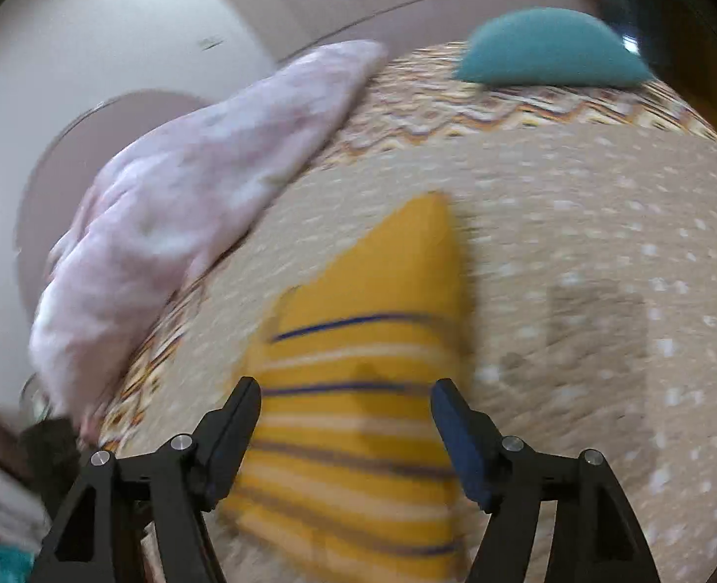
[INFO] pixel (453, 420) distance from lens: 90 millimetres
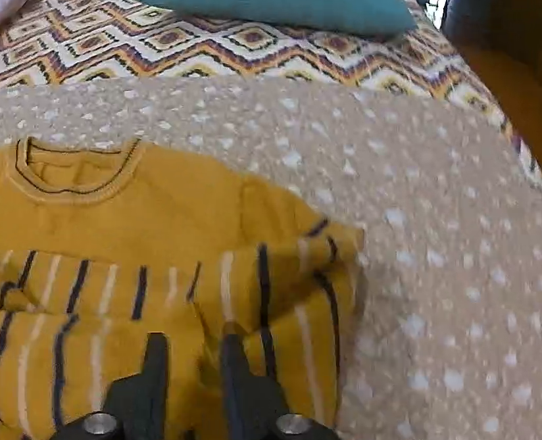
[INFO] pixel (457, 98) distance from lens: 467 millimetres
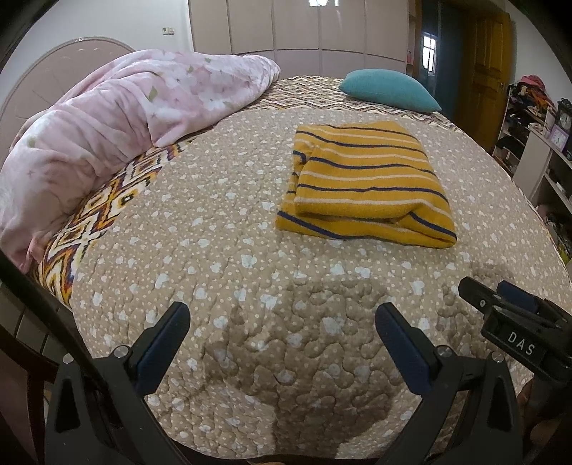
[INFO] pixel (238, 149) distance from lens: 398 millimetres
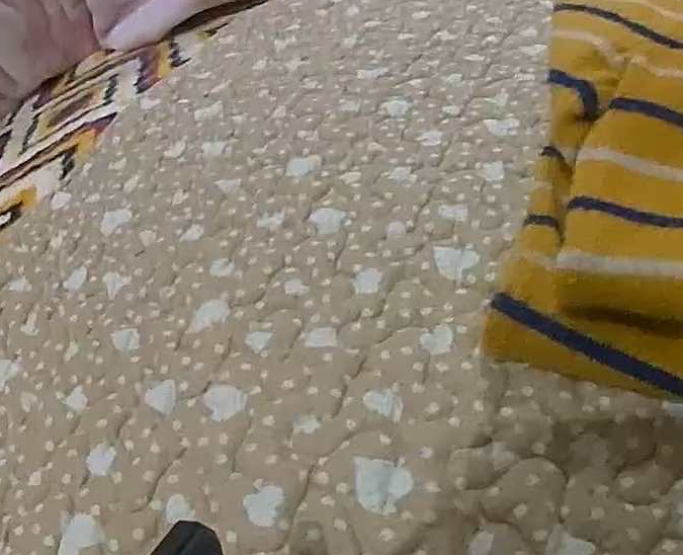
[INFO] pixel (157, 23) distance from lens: 484 millimetres
